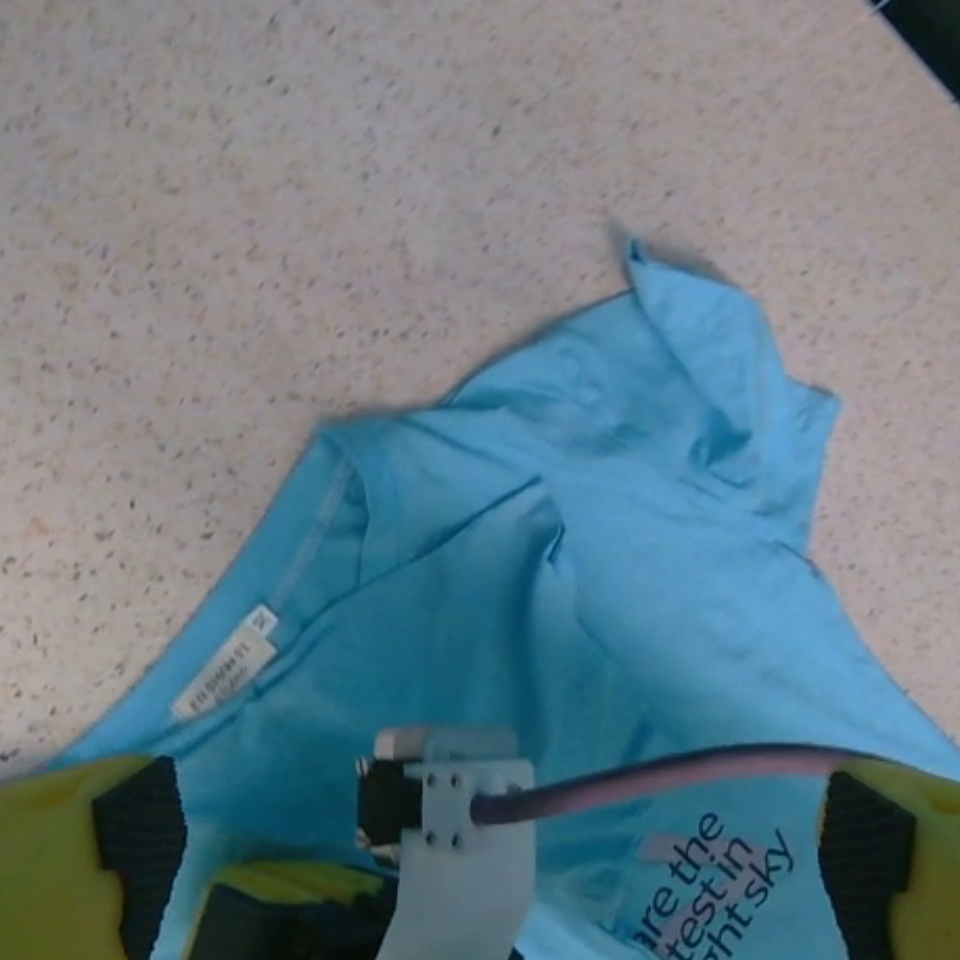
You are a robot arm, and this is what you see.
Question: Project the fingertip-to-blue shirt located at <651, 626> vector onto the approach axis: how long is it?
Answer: 0.244 metres

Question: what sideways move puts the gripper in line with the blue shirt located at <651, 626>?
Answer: right by 0.072 metres

